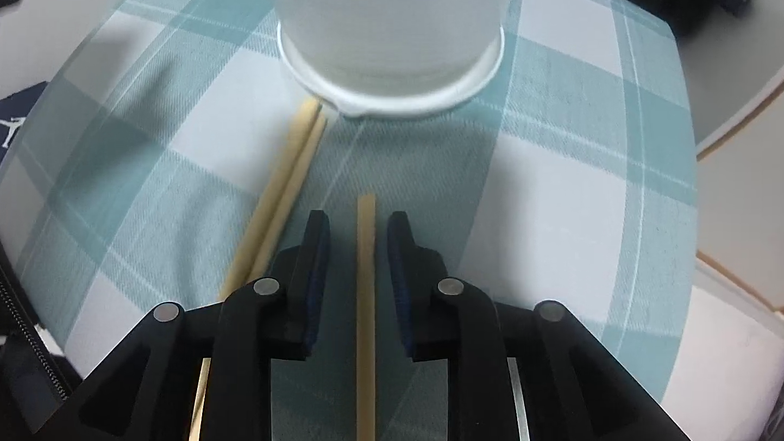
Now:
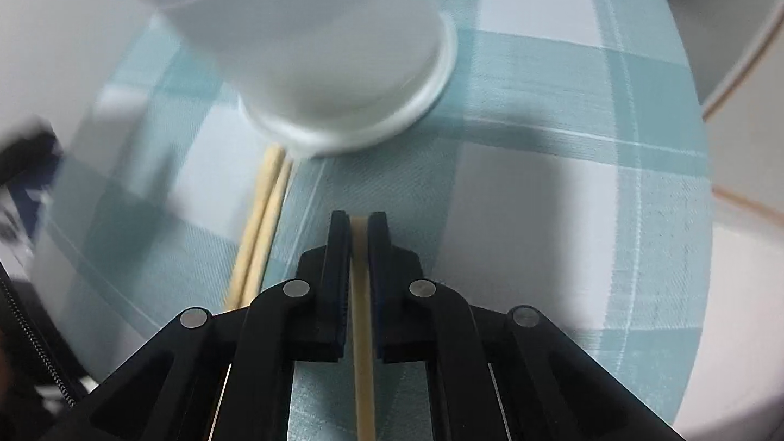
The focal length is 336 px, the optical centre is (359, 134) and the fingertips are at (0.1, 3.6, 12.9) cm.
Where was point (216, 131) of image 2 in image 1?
[239, 75]
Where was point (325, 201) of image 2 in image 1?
[359, 165]
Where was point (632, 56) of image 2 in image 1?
[645, 91]
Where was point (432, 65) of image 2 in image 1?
[480, 55]
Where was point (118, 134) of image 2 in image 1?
[122, 58]
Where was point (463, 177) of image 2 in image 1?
[496, 164]
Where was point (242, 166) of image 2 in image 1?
[267, 114]
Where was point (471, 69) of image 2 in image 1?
[511, 68]
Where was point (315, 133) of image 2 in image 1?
[358, 92]
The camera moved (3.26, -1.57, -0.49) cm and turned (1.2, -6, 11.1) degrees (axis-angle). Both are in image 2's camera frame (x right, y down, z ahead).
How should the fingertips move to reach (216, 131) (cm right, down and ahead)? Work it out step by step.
Same point in image 1: (239, 75)
Lens distortion: too large to triangulate
Depth ≈ 18.1 cm
Right of the camera ≈ -8.3 cm
Down from the camera ≈ -0.1 cm
Offset = (right, down, depth) - fingertips = (-8.3, -0.1, 18.1) - (0.1, 3.6, 12.9) = (-8.4, -3.7, 5.2) cm
Is that point where the fingertips would close? no
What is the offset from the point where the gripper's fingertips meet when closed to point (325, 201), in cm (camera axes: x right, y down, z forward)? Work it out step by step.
Same point in image 1: (359, 165)
Lens distortion: small
Without the rotation = (359, 165) rotated by (-1.2, 6, -11.1) degrees = (401, 168)
Shift in x = 401 - 325 = 76 px
Pixels from centre = 401 - 359 = 42 px
Depth = (focal length * move right - pixels from centre * move ahead) / shift = (336 * 3.26 - 42 * (-0.49)) / 76 = (1095.36 - (-20.58)) / 76 = 1115.94 / 76 = 14.7 cm
Right of the camera = (x - centre x) * depth / focal length = (325 - 359) * 14.7 / 336 = -1.5 cm
Down from the camera = (y - centre y) * depth / focal length = (201 - 134) * 14.7 / 336 = 2.9 cm
Offset = (right, down, depth) - fingertips = (-1.5, 2.9, 14.7) - (0.1, 3.6, 12.9) = (-1.6, -0.7, 1.8) cm
Is that point where the fingertips would close? no
